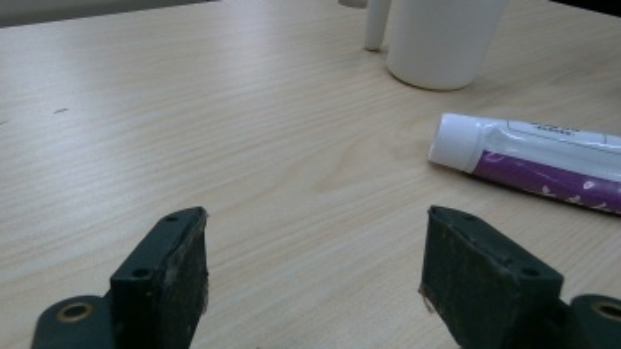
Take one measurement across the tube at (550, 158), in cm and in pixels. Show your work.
True size ≈ 3.5 cm
Opposite edges: (543, 195), (557, 127)
Apparent size = sqrt((557 - 543)^2 + (195 - 127)^2) = 69 px
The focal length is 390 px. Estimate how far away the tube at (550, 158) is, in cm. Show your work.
Distance = focal length * true size / apparent size = 390 * 3.5 / 69 = 19.8 cm
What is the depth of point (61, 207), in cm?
18.0
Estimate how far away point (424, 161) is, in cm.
22.2
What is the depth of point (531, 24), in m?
0.439
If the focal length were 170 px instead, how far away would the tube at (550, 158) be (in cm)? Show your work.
Distance = focal length * true size / apparent size = 170 * 3.5 / 69 = 8.6 cm
